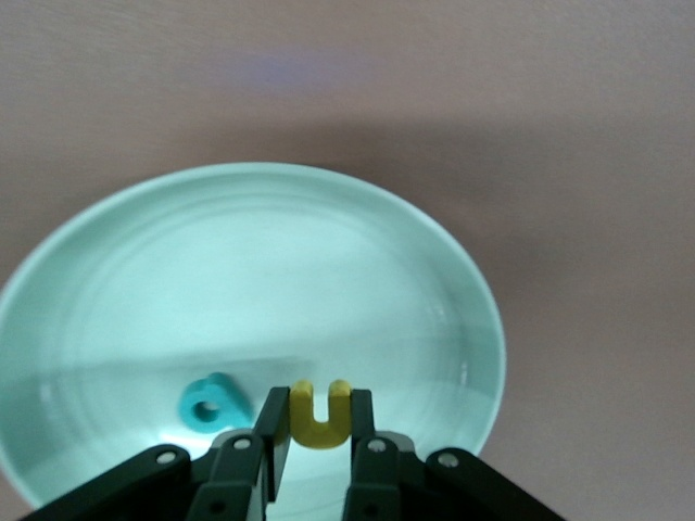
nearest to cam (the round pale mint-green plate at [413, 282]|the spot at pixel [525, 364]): the round pale mint-green plate at [413, 282]
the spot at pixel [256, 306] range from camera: 6.8 inches
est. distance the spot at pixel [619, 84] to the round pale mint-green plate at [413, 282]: 4.5 inches
